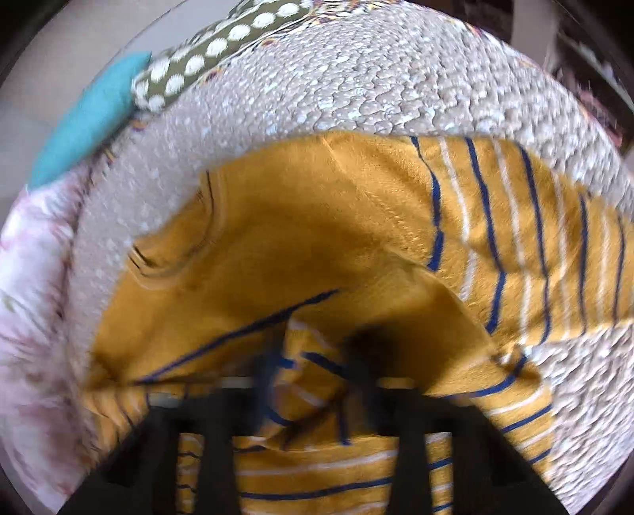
Q: How far into the scene is pixel <293, 98>, counting from the camera in meters?
A: 0.18 m
Q: How far into the scene is pixel <205, 340>, counting from the camera in meters?
A: 0.13 m
Q: How far into the scene is pixel <169, 110>, counting from the camera in meters?
A: 0.24 m
Q: How far into the scene is pixel <128, 207>, counting from the camera in meters?
A: 0.21 m
